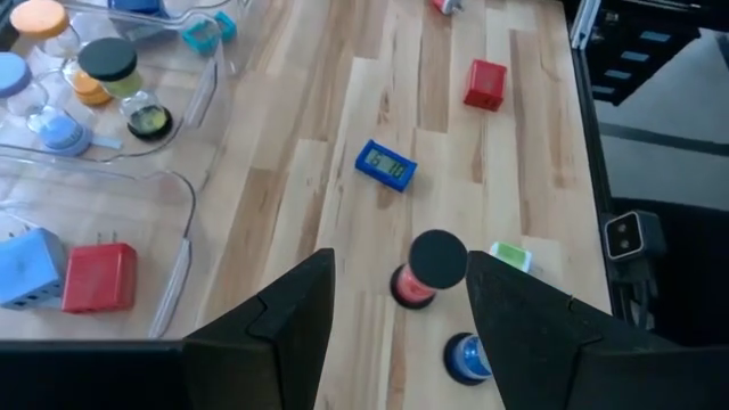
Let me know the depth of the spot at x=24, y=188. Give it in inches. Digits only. 14.5
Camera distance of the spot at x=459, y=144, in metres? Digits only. 0.452
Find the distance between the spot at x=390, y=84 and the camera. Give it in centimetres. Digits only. 48.1
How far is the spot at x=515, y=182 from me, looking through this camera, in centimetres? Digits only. 43.7
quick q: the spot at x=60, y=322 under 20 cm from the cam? no
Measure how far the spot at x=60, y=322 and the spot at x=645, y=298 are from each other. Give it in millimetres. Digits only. 546
